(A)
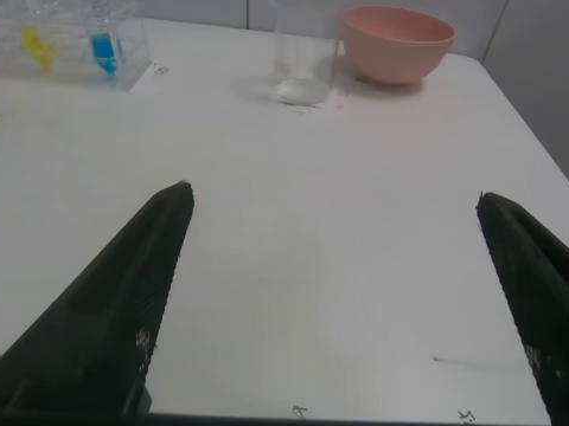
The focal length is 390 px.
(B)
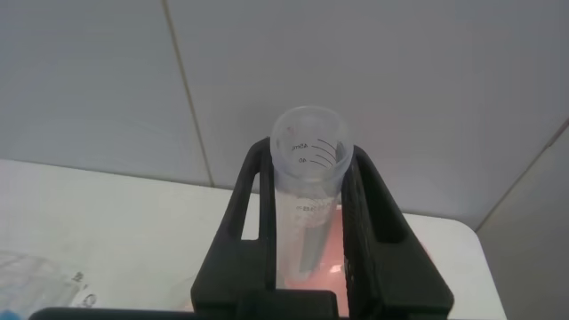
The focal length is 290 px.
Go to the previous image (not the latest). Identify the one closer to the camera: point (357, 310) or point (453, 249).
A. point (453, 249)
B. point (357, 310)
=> B
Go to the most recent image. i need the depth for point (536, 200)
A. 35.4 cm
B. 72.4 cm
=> A
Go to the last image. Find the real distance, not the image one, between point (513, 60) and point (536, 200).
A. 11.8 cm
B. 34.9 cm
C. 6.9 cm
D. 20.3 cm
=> D
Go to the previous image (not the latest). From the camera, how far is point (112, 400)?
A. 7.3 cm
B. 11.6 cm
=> A
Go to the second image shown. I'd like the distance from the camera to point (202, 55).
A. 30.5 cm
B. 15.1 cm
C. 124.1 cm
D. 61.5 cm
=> A
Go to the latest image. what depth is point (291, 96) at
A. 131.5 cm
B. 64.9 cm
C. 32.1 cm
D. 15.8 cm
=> C
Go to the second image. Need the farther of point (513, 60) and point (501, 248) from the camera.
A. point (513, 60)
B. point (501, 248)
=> B
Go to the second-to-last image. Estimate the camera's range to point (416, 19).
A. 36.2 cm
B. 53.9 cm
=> B
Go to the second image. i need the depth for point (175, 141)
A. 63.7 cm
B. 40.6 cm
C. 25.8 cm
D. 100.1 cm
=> B
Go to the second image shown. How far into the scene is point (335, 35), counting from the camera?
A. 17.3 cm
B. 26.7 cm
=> B
